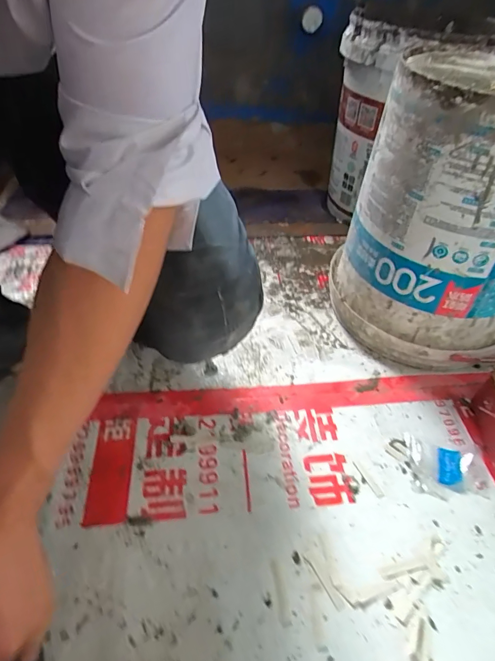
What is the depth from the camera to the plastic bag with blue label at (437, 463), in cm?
50.5
